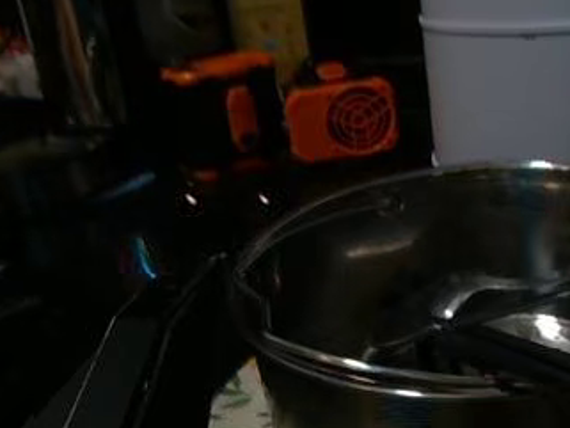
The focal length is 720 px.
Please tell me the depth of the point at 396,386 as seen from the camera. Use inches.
5.9 in.
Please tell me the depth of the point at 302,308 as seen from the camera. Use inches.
9.4 in.
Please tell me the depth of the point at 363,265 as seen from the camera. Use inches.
10.3 in.
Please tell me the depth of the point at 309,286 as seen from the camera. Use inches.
9.7 in.
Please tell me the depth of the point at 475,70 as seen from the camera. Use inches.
15.1 in.
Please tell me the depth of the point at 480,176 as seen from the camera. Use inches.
10.4 in.
